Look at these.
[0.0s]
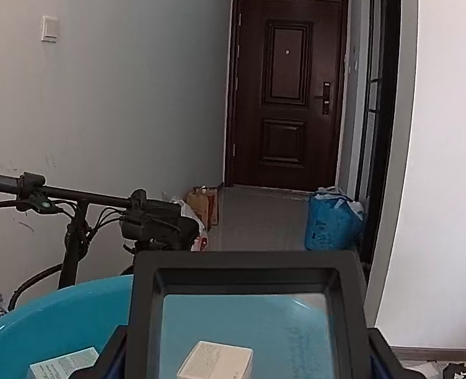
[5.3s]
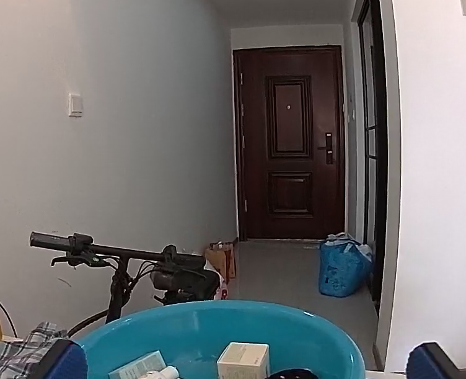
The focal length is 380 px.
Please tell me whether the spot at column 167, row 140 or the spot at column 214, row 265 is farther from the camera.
The spot at column 214, row 265.
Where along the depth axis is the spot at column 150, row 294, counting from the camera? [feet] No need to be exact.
7 ft.
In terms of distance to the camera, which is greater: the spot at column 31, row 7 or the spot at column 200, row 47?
The spot at column 200, row 47.
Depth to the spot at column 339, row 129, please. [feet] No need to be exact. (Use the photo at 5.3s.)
13 ft.
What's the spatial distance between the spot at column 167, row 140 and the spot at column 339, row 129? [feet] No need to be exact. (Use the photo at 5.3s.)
8 ft.
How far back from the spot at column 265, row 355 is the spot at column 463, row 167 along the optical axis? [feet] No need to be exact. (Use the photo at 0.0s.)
4 ft.
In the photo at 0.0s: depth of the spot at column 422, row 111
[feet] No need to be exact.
4 ft.
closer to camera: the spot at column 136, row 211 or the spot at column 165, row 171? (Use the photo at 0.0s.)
The spot at column 136, row 211.
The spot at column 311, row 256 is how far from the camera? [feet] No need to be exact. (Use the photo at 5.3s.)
12 ft.
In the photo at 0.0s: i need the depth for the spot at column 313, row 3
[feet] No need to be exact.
12 ft.
